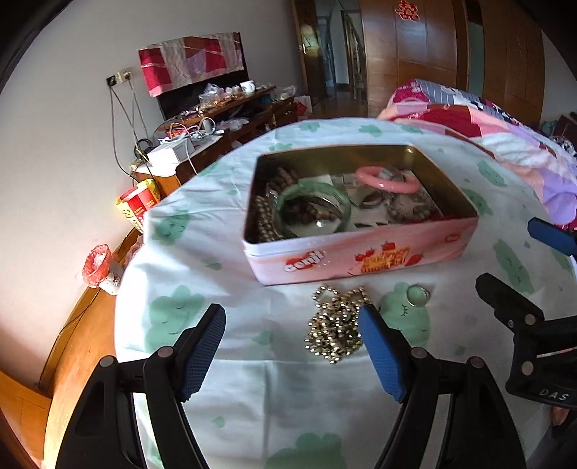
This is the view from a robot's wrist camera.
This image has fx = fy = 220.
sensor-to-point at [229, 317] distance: 0.152 m
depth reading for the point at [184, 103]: 1.100 m
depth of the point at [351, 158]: 0.255 m
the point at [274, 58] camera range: 1.786 m
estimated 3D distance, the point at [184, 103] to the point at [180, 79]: 0.179 m
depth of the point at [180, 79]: 0.949 m
